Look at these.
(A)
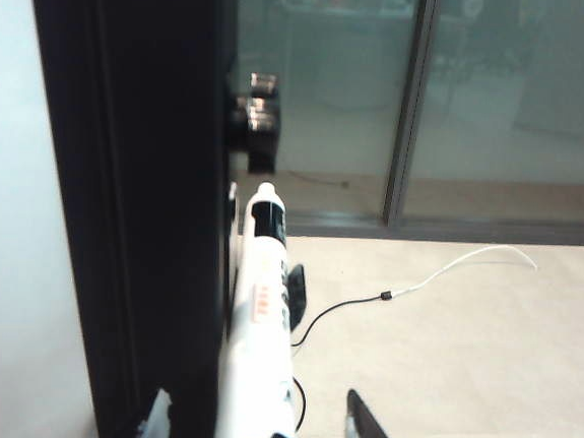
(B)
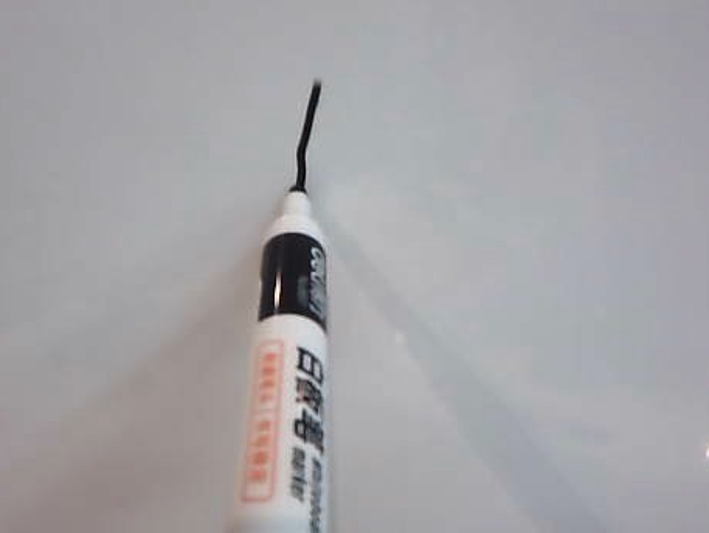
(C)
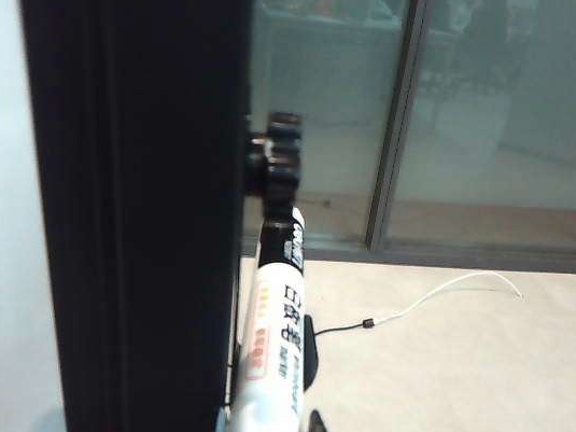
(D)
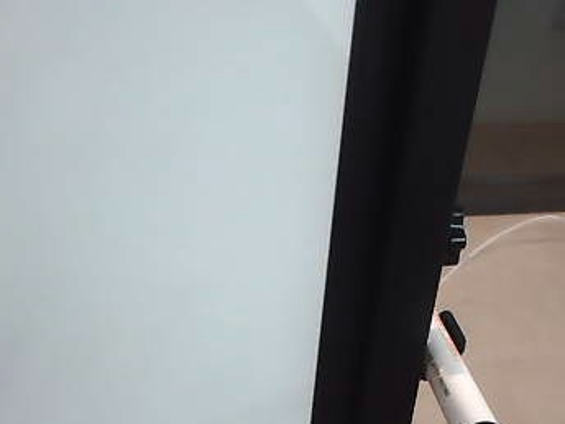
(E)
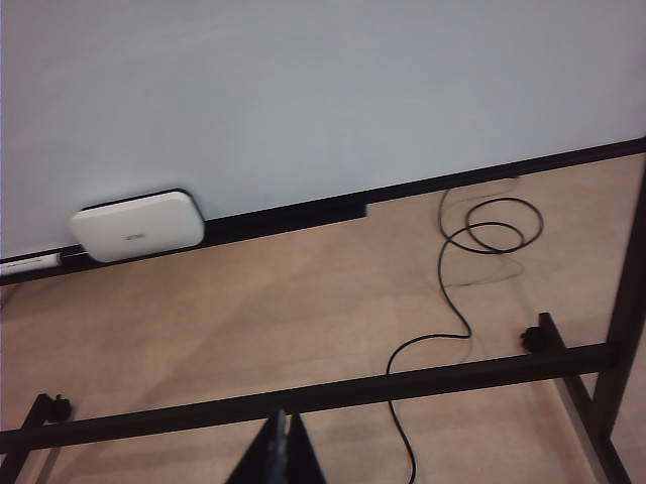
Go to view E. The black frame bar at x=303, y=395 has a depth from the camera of 0.704 meters.
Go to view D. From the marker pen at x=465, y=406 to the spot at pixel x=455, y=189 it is 0.073 meters.
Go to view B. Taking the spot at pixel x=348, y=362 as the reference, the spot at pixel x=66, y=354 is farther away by 0.039 meters.
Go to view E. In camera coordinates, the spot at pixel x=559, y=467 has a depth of 0.850 meters.
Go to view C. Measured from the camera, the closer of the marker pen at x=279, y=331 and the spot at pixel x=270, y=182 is the spot at pixel x=270, y=182.
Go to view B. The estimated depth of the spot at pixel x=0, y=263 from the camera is 0.229 meters.
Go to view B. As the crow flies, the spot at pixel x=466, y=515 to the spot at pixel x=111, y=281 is 0.124 meters.
